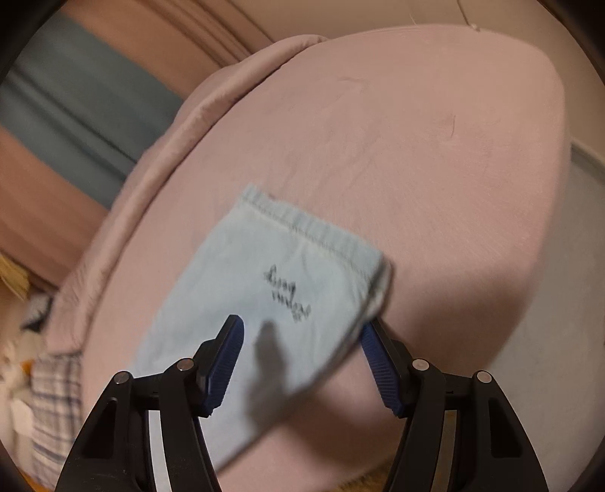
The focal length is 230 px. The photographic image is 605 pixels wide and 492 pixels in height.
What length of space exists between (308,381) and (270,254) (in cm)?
8.4

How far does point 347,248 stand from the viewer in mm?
123

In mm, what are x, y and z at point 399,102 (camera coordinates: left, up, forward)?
(-87, 137, 158)

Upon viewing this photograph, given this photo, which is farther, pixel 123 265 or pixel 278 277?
pixel 123 265

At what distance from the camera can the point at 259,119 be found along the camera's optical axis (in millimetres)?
329

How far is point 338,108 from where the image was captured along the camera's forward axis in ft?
0.677

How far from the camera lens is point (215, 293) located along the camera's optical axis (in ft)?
0.567

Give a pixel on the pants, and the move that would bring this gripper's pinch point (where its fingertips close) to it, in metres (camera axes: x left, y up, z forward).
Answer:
(280,287), offset (0.014, 0.019, 0.009)

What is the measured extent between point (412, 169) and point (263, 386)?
155 millimetres

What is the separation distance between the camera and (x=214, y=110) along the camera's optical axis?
0.520 meters

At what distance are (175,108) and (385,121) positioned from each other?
138.3 centimetres

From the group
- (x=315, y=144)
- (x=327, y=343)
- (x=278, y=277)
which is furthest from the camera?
(x=315, y=144)

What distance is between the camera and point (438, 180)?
110 millimetres

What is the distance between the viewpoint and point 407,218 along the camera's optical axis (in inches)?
4.46

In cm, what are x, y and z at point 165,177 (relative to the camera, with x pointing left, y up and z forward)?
(38.4, 23.0, 55.4)

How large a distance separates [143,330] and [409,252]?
312mm

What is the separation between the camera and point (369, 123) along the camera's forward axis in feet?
0.546

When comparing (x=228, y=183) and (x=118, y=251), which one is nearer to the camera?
(x=228, y=183)
